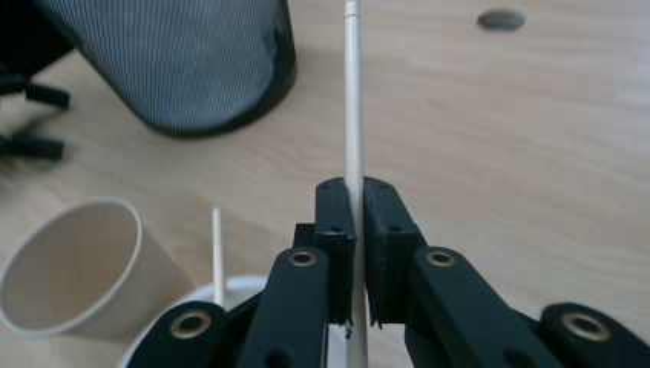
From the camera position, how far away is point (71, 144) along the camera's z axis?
374 mm

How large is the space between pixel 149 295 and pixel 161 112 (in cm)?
19.6

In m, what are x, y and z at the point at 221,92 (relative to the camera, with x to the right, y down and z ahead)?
(-0.094, -0.084, 0.305)

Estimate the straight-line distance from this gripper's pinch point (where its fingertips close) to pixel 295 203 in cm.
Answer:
16.3

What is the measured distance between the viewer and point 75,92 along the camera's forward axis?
0.442 m

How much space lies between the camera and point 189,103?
1.004ft

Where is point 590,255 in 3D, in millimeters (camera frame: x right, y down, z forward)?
(170, 46, 210)

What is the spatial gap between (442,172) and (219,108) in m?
0.209

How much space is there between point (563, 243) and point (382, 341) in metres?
0.135

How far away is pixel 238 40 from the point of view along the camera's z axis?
0.287 meters

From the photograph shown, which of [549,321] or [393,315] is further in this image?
[393,315]

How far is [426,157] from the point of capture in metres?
0.278

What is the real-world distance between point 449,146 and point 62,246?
0.928 ft

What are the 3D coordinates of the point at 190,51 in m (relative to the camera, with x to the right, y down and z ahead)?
(-0.110, -0.109, 0.273)

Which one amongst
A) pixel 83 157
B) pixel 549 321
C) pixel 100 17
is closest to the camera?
pixel 549 321

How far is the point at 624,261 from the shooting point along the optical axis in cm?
20.5

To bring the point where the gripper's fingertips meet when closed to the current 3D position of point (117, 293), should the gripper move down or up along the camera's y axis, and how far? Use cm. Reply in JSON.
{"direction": "down", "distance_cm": 4.5}

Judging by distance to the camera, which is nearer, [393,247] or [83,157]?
[393,247]

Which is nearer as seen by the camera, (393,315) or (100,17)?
(393,315)

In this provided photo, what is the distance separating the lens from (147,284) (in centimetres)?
17.5

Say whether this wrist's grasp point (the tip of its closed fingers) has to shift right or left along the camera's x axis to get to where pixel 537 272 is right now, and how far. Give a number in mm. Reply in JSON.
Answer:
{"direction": "right", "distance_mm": 126}

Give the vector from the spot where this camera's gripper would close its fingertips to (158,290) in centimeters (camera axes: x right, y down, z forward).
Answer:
(-10.2, 5.4, 7.4)

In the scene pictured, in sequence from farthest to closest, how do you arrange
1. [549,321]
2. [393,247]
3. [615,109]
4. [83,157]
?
[83,157] → [615,109] → [393,247] → [549,321]

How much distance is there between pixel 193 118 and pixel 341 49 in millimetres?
191

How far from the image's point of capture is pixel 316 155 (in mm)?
300

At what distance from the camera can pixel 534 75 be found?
1.033ft

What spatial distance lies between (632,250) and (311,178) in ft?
0.731
